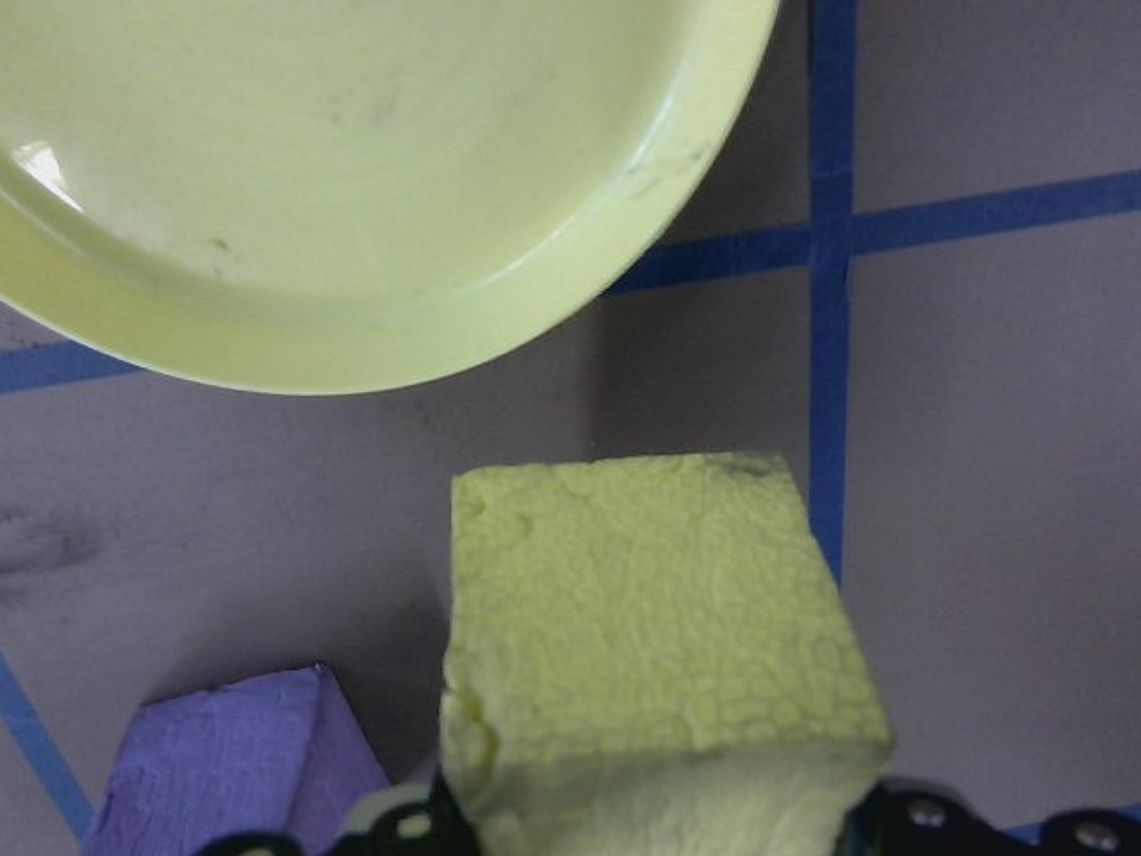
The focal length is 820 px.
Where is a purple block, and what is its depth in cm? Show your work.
Pixel: (268, 753)
Edges: (116, 764), (372, 757)
Span in pixels = √((372 - 116)² + (764 - 757)²) = 256 px
True span ≈ 6.8 cm
Depth = focal length × true span / span in pixels = 820 × 6.8 / 256 = 21.8 cm
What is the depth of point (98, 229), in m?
0.17
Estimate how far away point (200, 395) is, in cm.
19.7
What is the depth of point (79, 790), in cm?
25.2
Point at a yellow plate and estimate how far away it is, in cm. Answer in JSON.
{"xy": [262, 195], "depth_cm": 17.4}
